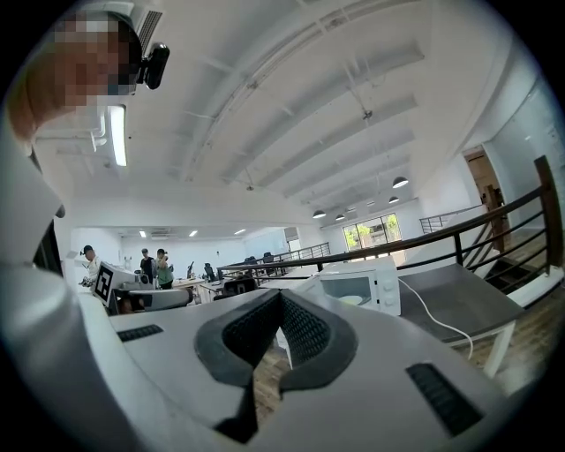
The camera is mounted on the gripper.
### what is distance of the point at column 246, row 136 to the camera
270.9 centimetres

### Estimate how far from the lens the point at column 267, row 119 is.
238.4 centimetres

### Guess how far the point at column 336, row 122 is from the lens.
267.4 centimetres

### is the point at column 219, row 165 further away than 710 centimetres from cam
no

